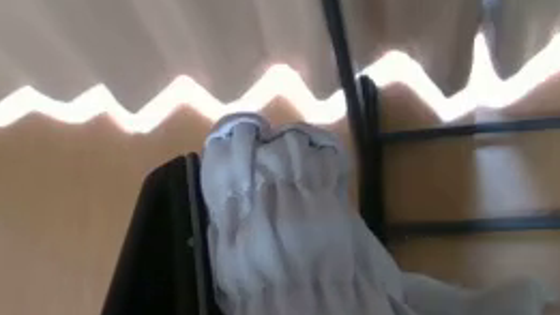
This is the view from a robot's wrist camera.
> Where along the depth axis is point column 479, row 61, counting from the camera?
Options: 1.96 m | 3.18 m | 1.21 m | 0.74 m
1.21 m
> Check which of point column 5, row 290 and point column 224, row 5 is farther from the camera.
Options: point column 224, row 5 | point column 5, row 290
point column 5, row 290
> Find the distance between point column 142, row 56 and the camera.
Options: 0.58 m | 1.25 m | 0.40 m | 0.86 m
1.25 m
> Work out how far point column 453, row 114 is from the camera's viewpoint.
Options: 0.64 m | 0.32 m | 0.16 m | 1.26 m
1.26 m
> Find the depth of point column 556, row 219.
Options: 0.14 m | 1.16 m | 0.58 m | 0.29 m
1.16 m
